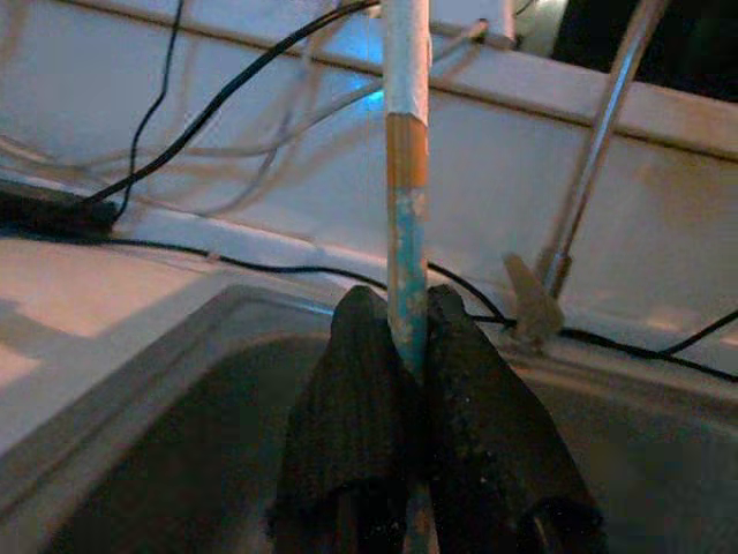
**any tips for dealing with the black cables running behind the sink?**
keep them dry and move them gently so they don't snag or get yanked.

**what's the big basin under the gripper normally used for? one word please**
washing

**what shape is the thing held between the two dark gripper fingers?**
it's a long, straight, thin rod.

**i need the depth for the spot at (370, 365)
Reply in plain English.**
Measured from the camera, the spot at (370, 365) is 0.067 m away.

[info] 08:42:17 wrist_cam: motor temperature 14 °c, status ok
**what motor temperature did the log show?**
14 °c

